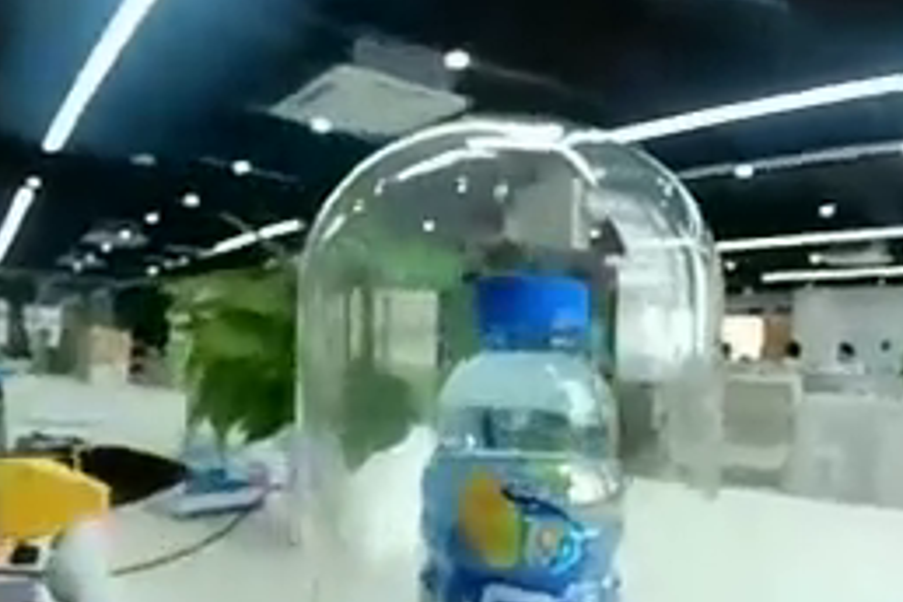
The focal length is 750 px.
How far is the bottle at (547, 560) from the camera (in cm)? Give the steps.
Real size ≈ 6.3 cm
Opposite edges: (425, 560), (614, 560)
Size in the image = 614 - 425 = 189 px
Depth = focal length · real size / size in the image = 750 · 6.3 / 189 = 25.0 cm
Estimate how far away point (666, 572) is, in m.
0.679
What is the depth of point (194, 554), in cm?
65.3
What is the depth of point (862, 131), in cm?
425.6
